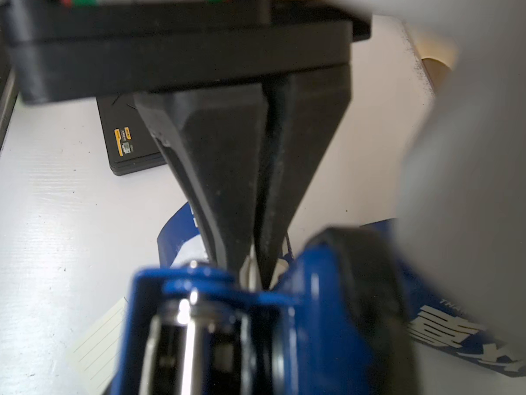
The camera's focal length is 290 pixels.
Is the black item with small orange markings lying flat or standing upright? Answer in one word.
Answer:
Flat
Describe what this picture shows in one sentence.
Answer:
Black gripper fingers point down towards a shiny blue object with metal parts, above a white surface with a few other items on it.
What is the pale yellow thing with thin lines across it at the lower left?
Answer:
It looks like a piece of lined paper.
